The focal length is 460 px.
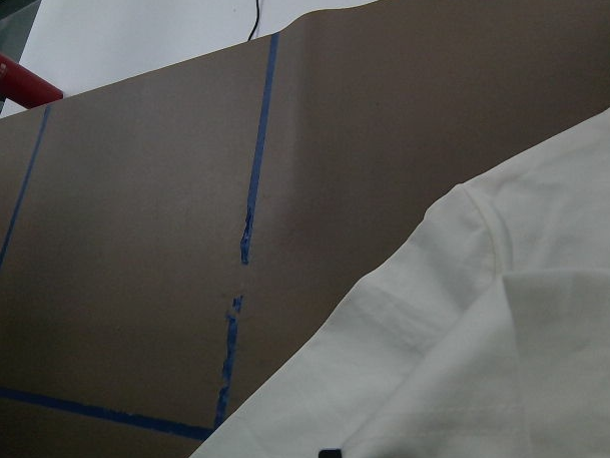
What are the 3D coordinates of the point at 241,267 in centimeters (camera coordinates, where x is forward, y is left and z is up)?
(41.6, 5.7, -3.4)

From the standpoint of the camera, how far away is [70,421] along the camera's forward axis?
1.497 feet

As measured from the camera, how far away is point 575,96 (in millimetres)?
325

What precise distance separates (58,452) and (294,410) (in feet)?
0.880

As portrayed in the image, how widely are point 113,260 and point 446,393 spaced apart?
0.386 meters

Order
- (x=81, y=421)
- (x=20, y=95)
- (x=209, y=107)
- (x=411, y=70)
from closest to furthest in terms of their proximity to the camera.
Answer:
(x=411, y=70) → (x=81, y=421) → (x=209, y=107) → (x=20, y=95)

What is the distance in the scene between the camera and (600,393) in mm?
254

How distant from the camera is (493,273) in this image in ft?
1.023

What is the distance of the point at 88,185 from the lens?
57.2cm

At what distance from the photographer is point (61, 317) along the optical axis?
515mm

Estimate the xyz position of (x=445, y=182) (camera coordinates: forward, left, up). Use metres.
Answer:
(0.350, -0.106, 0.035)

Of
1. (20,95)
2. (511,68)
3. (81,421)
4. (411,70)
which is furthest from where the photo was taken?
(20,95)

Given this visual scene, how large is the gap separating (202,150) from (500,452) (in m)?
0.383

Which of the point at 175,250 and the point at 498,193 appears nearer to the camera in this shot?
the point at 498,193

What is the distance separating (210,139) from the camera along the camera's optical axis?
491 millimetres

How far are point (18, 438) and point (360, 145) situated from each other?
463mm

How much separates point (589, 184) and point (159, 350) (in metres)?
0.373

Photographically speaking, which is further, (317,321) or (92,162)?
(92,162)

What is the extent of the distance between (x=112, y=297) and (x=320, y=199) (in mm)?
250

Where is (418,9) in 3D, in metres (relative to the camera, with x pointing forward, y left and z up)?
(0.416, -0.102, 0.197)

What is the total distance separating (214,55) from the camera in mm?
536

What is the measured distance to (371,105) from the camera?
15.98 inches
